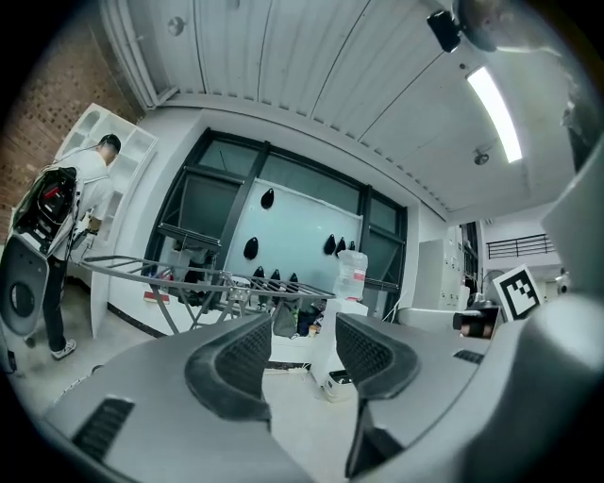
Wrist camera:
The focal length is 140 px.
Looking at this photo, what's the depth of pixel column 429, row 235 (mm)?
2072 millimetres
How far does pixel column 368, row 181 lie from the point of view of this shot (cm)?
203.5 centimetres
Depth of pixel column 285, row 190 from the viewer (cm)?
176.5 centimetres
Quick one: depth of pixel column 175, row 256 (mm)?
1411 millimetres
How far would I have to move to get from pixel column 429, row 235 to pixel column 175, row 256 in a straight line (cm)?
388.5 centimetres
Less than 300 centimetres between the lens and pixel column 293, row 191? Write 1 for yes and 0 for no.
1
